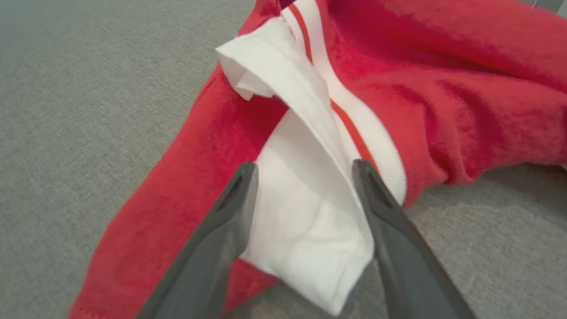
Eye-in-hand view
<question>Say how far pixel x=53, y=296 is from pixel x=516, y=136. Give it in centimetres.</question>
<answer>19.3 centimetres</answer>
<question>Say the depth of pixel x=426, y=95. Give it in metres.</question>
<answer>0.115 metres</answer>
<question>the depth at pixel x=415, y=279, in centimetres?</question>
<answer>6.6 centimetres</answer>
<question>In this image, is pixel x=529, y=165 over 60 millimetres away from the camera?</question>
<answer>Yes</answer>
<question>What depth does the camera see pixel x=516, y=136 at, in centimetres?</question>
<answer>10.6 centimetres</answer>
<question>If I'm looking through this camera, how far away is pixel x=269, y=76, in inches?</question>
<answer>4.5 inches</answer>
